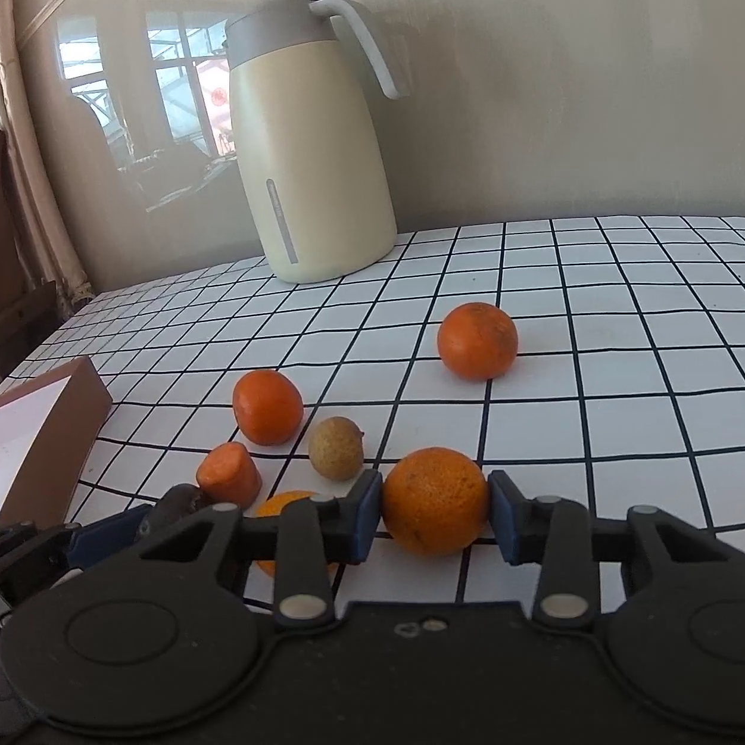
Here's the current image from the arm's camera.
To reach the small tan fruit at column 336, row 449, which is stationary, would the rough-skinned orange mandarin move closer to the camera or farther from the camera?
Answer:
Farther.
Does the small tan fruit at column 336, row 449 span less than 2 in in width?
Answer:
Yes.
